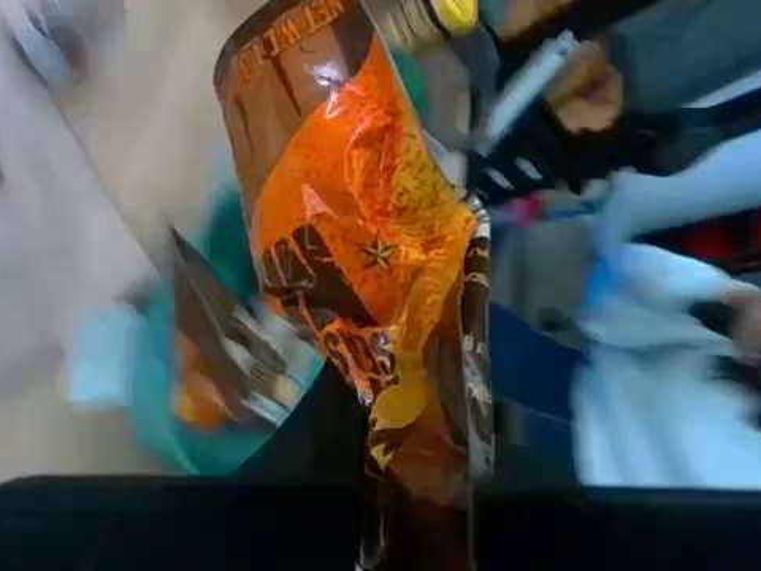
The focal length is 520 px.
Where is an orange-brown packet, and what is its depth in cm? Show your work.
Pixel: (367, 232)
Edge pixels: (286, 315), (488, 239)
Size in pixels = √((488 - 286)² + (315 - 239)²) = 216 px
Actual size ≈ 3.6 cm
Depth = focal length × actual size / size in pixels = 520 × 3.6 / 216 = 8.7 cm
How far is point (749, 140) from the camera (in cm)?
66.1
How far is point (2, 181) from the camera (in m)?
0.242
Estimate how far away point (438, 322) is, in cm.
7.9
